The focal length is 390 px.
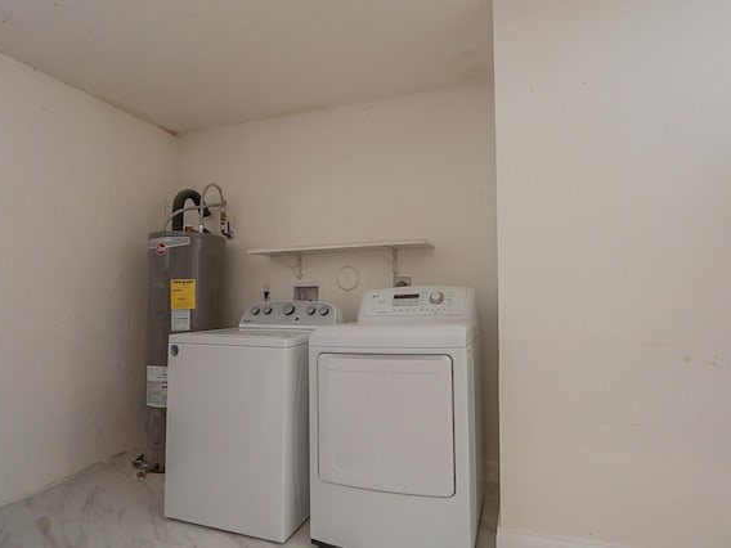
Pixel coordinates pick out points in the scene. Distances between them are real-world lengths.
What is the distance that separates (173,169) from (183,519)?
2.23 metres

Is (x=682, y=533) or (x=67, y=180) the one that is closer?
(x=682, y=533)

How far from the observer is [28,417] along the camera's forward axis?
1.98 m

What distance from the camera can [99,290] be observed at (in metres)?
2.33

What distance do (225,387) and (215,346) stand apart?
0.58ft

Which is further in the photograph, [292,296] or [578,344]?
[292,296]

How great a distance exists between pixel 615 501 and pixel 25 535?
7.43ft

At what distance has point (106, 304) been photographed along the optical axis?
7.77 ft

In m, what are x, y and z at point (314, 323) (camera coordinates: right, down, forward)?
(-0.25, 0.25, 1.98)

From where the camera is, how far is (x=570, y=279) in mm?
1323

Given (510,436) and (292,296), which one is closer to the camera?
(510,436)

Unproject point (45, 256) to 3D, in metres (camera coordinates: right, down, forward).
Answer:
(-1.64, -0.09, 2.07)

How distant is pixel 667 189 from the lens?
1.23m

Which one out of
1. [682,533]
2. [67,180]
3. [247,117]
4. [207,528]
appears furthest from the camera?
[247,117]

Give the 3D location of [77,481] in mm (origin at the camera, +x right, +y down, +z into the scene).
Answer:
(-1498, 1086, 2093)

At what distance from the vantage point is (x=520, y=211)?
1394 mm

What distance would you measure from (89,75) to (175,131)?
28.3 inches

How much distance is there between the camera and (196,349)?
169 cm

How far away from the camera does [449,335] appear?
1.32 metres

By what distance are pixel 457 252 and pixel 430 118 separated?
794 millimetres

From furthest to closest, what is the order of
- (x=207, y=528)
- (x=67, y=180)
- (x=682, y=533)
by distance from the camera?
(x=67, y=180)
(x=207, y=528)
(x=682, y=533)

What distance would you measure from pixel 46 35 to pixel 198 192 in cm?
113

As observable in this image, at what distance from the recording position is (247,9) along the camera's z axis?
5.30 feet
